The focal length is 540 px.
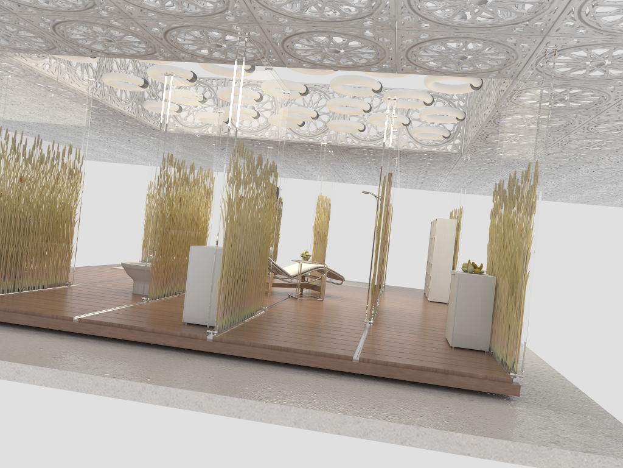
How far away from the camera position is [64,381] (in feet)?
12.3

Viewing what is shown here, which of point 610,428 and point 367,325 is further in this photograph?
point 367,325

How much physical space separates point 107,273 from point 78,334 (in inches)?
152

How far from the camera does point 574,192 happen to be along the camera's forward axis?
14.4 metres

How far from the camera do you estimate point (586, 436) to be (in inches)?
138

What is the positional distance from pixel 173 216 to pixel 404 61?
3.20 metres

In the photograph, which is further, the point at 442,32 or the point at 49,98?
the point at 49,98

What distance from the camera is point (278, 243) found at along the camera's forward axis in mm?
12351

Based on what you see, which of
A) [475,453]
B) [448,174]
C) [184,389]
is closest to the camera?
[475,453]

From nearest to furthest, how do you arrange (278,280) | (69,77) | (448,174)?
(69,77), (278,280), (448,174)

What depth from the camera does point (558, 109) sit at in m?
6.65

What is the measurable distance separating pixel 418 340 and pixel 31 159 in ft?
14.8

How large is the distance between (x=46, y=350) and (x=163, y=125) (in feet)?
9.57

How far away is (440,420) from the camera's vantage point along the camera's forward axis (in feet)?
11.5

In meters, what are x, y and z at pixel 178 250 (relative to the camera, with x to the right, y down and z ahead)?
(-1.67, 0.21, 6.76)

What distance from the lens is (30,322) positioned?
4809mm

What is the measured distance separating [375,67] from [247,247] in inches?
95.5

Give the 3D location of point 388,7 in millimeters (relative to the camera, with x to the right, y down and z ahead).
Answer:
(608, -1785, 4261)

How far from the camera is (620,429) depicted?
373 centimetres

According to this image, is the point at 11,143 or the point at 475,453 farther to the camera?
the point at 11,143

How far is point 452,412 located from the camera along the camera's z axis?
372 cm

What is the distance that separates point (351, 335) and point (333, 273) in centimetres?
310

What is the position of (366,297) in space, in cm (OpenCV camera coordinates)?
(93, 106, 912)
